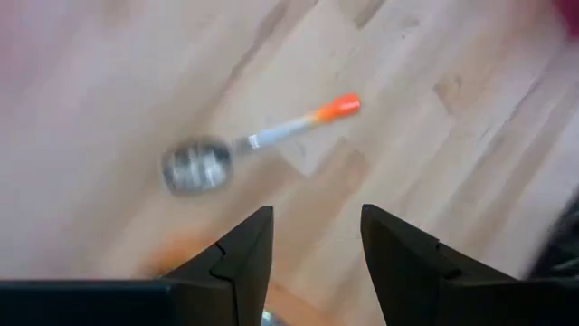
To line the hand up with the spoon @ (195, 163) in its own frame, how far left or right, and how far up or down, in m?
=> left: 0.085 m / down: 0.020 m
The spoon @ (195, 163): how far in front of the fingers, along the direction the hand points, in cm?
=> about 11.7 cm
